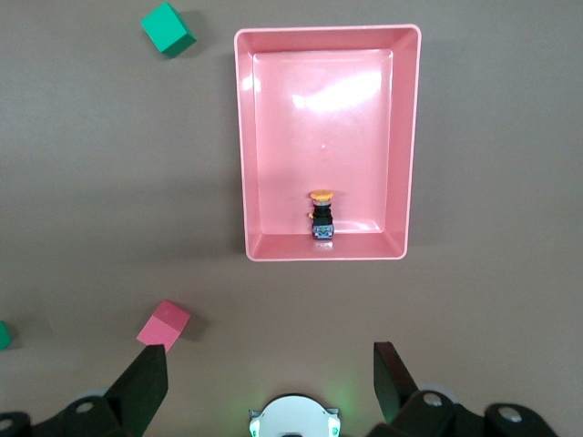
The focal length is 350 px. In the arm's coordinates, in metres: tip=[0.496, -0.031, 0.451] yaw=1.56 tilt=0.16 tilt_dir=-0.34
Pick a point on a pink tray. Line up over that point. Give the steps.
Pink tray: at (242, 137)
Going straight down, the gripper lands at: (297, 185)
Gap right in the image ≈ -0.071 m
Gap up in the image ≈ 0.085 m
Image right, in the arm's axes = (cos(yaw), sin(yaw)) = (cos(1.56), sin(1.56)) = (0.011, 1.000)
Image up, in the arm's axes = (-sin(yaw), cos(yaw)) = (-1.000, 0.011)
Move = gap right × image right + gap up × image up = -0.071 × (0.011, 1.000) + 0.085 × (-1.000, 0.011) = (-0.086, -0.070) m
New position = tip + move = (0.496, -0.031) + (-0.086, -0.070) = (0.410, -0.101) m
Distance to move = √((-0.086)² + (-0.070)²) = 0.111 m
Lined up to begin with (within 0.02 m)? 0.111 ≥ 0.02, so no
